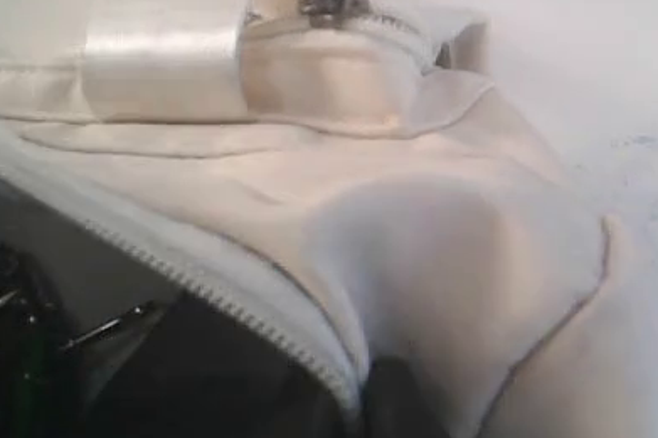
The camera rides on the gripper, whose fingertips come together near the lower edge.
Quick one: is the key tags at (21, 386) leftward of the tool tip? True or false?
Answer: True.
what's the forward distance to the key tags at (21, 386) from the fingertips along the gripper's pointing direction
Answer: 0.101 m.
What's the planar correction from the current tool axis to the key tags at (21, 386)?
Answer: 0.092 m left; 0.060 m down.
